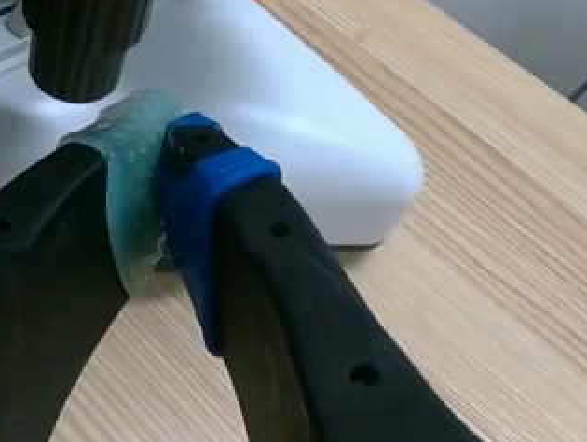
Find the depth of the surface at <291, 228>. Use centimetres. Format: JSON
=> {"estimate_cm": 9.3}
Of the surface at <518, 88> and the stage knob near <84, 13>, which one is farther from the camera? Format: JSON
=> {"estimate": "surface at <518, 88>"}
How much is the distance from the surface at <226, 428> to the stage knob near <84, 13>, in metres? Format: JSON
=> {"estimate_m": 0.134}
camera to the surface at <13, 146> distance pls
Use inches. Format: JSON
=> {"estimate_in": 7.2}
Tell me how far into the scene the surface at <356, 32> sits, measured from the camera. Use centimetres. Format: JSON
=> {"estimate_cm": 36.8}
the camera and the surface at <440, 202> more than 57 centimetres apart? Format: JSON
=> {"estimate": false}
